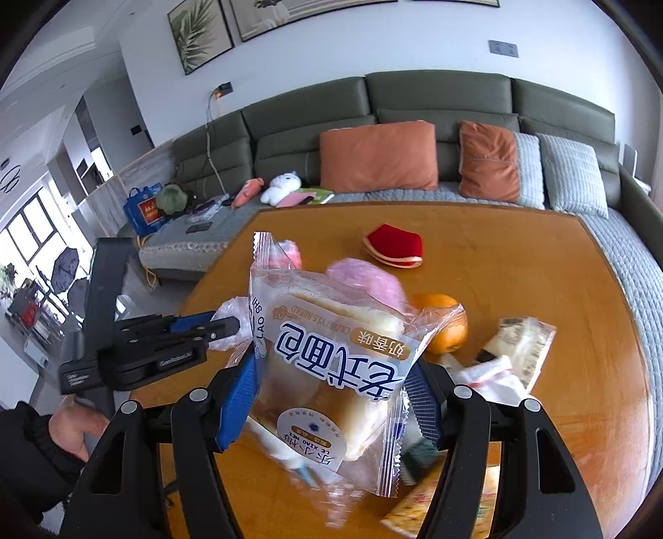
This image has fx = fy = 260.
**Question:** Guess how far the surface at (339, 391) is from the lens. Give it in cm.
**Answer:** 8.9

**Question:** How far does the camera sit from the surface at (211, 122), in cm?
**Answer:** 134.1

**Question:** I want to know how far the surface at (148, 168) is from the surface at (435, 407). Give it in cm.
**Answer:** 228.7

**Question:** Depth estimate for the surface at (400, 129), please. Give it in cm.
**Answer:** 95.4

**Question:** What's the range from the camera to the surface at (465, 106), in cm?
**Answer:** 89.6

**Question:** Please estimate how far the surface at (400, 129) lies from the surface at (465, 106). Give it in cm.
**Answer:** 40.2

**Question:** Given 8.8 centimeters, is the surface at (435, 407) nearer the camera than that? Reply YES or NO.
**Answer:** YES

**Question:** Estimate the true distance between the surface at (450, 361) and the surface at (211, 122). Give it in cm.
**Answer:** 183.8

